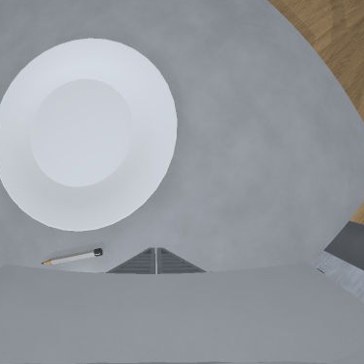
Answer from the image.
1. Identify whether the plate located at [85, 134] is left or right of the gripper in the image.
left
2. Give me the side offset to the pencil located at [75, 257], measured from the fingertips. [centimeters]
left by 11cm
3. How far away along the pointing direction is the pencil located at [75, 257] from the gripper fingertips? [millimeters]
158mm
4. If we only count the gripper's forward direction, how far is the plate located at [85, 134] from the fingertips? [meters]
0.17m
